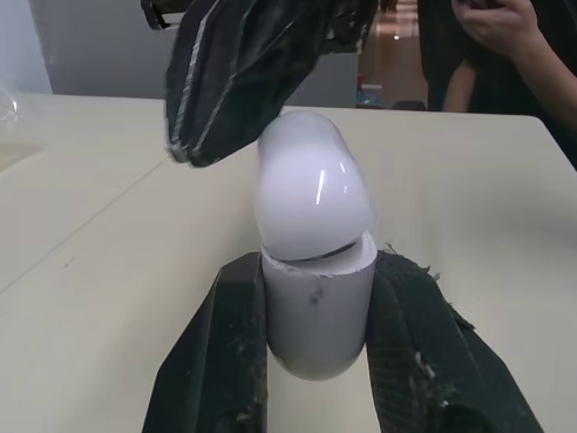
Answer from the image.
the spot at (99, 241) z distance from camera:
13.2 inches.
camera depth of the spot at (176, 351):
2.6 inches.
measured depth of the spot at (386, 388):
2.8 inches.
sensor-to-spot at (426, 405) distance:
2.4 inches.
